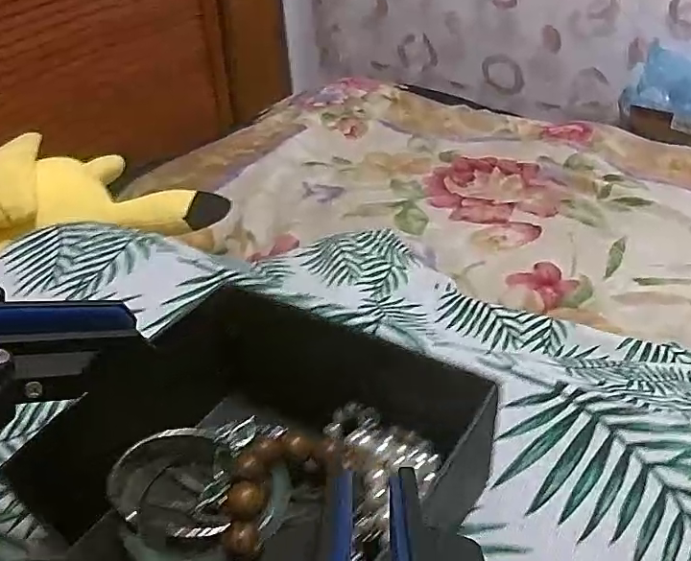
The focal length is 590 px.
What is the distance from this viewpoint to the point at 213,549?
0.185 meters

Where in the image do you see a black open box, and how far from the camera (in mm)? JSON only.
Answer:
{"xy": [372, 365], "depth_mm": 216}

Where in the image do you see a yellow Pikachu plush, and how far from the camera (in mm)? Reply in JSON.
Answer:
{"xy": [36, 193], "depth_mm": 678}

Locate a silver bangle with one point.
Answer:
(171,490)

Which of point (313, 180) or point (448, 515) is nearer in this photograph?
point (448, 515)

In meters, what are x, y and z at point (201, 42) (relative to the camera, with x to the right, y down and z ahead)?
(-0.334, -0.554, 1.264)

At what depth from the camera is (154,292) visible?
1.157ft

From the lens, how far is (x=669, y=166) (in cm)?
107.1

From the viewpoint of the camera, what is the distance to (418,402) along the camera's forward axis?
0.209 meters

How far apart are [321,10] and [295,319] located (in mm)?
2240

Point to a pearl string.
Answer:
(382, 442)

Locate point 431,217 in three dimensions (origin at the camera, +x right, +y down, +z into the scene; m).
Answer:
(0.142, -0.106, 0.976)

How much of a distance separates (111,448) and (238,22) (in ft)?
4.376

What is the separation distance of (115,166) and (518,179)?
0.722 meters

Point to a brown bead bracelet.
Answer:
[259,468]

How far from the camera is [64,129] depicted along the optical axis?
3.350 ft

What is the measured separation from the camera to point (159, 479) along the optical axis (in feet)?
0.715

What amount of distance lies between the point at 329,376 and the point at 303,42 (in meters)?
2.310

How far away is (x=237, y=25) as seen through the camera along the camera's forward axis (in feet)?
4.403

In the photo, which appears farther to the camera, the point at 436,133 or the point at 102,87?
the point at 436,133

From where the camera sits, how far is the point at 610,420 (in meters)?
0.235

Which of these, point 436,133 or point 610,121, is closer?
point 436,133
